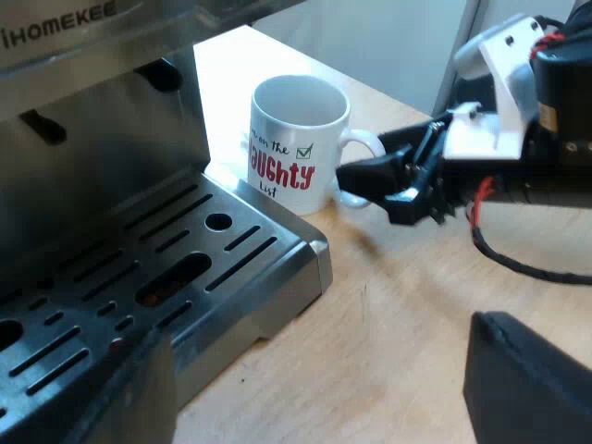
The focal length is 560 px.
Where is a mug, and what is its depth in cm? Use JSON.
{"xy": [296, 139], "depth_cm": 42.5}
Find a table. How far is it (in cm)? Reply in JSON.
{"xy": [416, 324], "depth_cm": 41.9}
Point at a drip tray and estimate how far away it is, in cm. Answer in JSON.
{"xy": [277, 254], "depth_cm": 37.2}
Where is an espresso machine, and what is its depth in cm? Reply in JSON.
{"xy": [102, 139], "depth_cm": 34.5}
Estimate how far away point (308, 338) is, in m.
0.398
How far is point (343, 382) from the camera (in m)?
0.376
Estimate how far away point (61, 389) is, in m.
0.290
